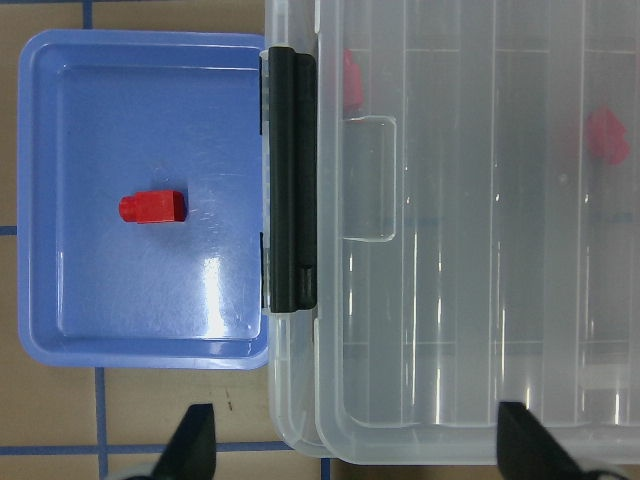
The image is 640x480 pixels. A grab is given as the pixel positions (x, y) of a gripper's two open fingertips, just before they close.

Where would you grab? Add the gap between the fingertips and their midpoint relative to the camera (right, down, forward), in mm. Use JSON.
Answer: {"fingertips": [[153, 182], [155, 233]], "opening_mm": 53, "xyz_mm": [-175, -33, 478]}

